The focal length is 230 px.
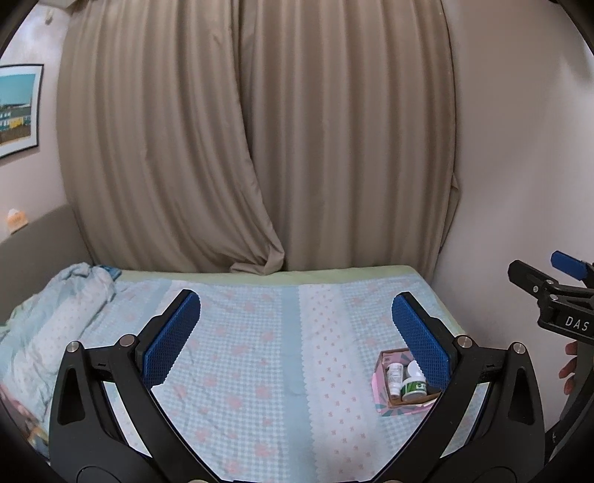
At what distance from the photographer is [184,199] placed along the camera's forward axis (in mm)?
937

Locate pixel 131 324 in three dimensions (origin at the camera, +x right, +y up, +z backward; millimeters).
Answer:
(-661, -381, -683)

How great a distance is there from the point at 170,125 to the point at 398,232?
1.19 meters

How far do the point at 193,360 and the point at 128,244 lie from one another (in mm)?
786

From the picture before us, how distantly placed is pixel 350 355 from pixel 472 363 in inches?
26.86

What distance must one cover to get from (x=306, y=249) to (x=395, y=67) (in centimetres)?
94.8

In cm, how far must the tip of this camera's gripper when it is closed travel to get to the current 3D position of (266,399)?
56.9

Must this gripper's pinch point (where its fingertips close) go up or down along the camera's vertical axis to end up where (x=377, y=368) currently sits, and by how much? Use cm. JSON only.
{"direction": "down", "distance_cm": 35.4}

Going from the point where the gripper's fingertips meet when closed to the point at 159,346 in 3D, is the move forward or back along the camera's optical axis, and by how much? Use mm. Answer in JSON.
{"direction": "back", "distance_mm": 64}

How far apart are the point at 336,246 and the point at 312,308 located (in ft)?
1.16

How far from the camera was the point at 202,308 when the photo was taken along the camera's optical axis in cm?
81.7

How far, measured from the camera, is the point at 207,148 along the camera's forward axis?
827mm

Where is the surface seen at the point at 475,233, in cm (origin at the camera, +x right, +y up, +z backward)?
(77.3, -2.1, -76.8)

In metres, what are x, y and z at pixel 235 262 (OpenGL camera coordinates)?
(-0.305, -0.169, -1.111)

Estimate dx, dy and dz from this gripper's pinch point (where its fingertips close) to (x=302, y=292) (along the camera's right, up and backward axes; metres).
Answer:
(0.023, -0.225, -0.779)

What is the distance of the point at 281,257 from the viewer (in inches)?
40.14

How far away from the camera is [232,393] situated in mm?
503

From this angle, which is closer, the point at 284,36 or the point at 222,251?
the point at 284,36

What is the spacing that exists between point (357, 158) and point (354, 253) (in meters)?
0.47

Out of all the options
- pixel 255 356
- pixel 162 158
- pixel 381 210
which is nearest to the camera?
pixel 255 356

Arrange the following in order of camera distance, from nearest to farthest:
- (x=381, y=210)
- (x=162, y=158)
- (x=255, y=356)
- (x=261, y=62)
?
(x=255, y=356) → (x=261, y=62) → (x=162, y=158) → (x=381, y=210)

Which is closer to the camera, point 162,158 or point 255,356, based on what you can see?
point 255,356

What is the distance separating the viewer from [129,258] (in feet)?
3.37

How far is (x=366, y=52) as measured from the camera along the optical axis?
28.37 inches

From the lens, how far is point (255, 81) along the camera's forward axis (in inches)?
29.73

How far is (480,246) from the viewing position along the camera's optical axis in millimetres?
734

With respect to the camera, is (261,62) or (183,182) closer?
(261,62)
